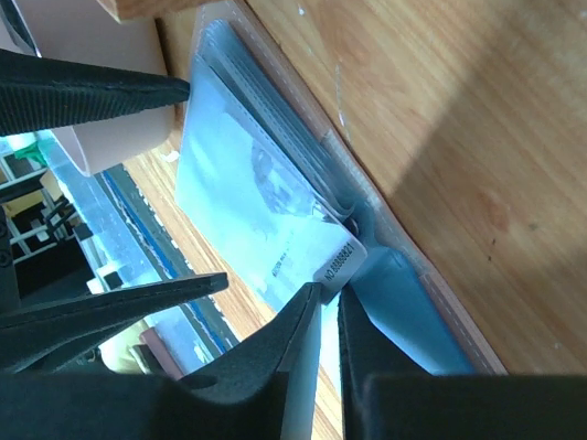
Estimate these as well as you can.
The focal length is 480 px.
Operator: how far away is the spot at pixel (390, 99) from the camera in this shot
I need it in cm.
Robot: 10.0cm
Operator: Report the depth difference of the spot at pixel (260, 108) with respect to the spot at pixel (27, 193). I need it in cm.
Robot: -411.2cm
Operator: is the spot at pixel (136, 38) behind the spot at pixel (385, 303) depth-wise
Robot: yes
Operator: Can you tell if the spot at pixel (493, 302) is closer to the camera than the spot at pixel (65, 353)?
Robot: yes
